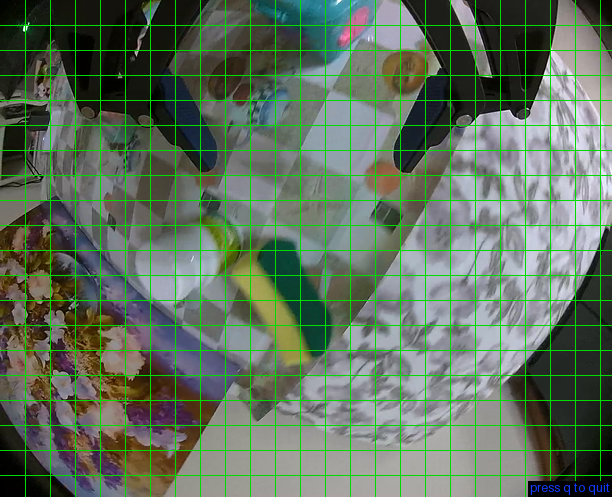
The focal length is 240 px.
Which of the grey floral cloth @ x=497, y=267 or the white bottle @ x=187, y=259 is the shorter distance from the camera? the white bottle
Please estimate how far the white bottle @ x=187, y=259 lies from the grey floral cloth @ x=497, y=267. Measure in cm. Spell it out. twenty-nine centimetres
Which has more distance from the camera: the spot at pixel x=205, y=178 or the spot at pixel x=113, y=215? the spot at pixel x=113, y=215
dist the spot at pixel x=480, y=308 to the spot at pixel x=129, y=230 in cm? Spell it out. forty-seven centimetres
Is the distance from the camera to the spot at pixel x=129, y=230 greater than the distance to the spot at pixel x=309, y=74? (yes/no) yes
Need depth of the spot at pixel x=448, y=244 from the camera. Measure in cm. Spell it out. twenty centimetres
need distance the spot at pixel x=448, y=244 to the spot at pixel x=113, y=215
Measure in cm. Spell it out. forty-five centimetres
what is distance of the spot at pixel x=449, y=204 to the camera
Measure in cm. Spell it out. nineteen centimetres
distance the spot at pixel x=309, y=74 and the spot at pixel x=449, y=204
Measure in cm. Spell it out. eighteen centimetres
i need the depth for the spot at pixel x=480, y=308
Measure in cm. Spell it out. twenty-one centimetres
